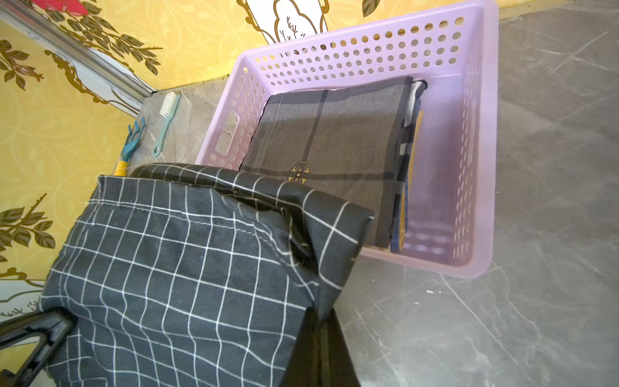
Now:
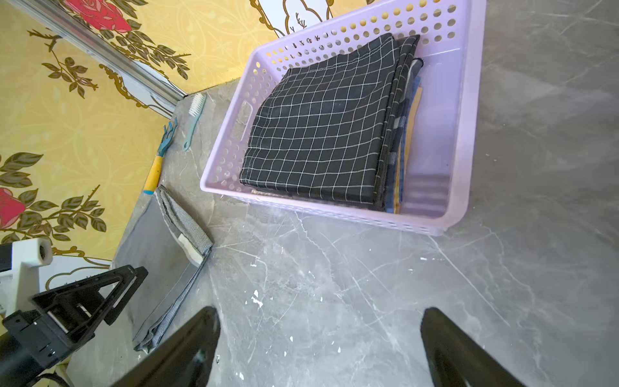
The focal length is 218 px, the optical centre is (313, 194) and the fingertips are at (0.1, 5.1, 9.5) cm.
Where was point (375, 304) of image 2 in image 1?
[380, 340]
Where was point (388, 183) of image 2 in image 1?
[395, 215]
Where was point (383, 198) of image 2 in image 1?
[391, 237]
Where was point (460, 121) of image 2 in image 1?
[477, 159]
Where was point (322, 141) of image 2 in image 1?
[327, 172]
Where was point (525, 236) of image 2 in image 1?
[529, 272]
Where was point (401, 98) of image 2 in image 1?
[408, 126]
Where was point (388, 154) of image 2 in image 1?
[395, 184]
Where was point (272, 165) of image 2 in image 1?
[270, 190]
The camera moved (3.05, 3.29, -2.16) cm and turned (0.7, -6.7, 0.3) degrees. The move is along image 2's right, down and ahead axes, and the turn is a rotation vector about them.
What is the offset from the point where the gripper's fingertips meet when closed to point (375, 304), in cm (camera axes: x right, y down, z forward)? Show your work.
In image 1: (380, 340)
Lens distortion: small
Corrected for the turn = (380, 340) rotated by (-0.7, 6.7, -0.3) degrees = (411, 350)
Parallax in y = 350 - 304 = 46 px
Pixels from centre = 350 - 194 = 156 px
Depth = (focal length · move down - pixels from centre · move ahead) / parallax = (218 · 3.29 - 156 · (-2.16)) / 46 = (717.22 - (-336.96)) / 46 = 1054.18 / 46 = 22.9 cm
Right of the camera ≈ 6.4 cm
Down from the camera ≈ 10.8 cm
From the fingertips = (right, down, depth) - fingertips = (6.4, 10.8, 22.9) - (0.1, 5.1, 9.5) = (6.3, 5.7, 13.4) cm
Would the fingertips close on that exact spot? no
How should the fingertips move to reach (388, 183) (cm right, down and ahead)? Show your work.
In image 1: (395, 215)
Lens distortion: small
Corrected for the turn = (395, 215) rotated by (-0.7, 6.7, -0.3) degrees = (426, 218)
Parallax in x = 426 - 388 = 38 px
Pixels from centre = 426 - 313 = 113 px
Depth = (focal length · move right - pixels from centre · move ahead) / parallax = (218 · 3.05 - 113 · (-2.16)) / 38 = (664.9 - (-244.08)) / 38 = 908.98 / 38 = 23.9 cm
Right of the camera = (x - centre x) · depth / focal length = (388 - 313) · 23.9 / 218 = 8.2 cm
Down from the camera = (y - centre y) · depth / focal length = (183 - 194) · 23.9 / 218 = -1.2 cm
From the fingertips = (right, down, depth) - fingertips = (8.2, -1.2, 23.9) - (0.1, 5.1, 9.5) = (8.1, -6.3, 14.4) cm
Would the fingertips close on that exact spot? no
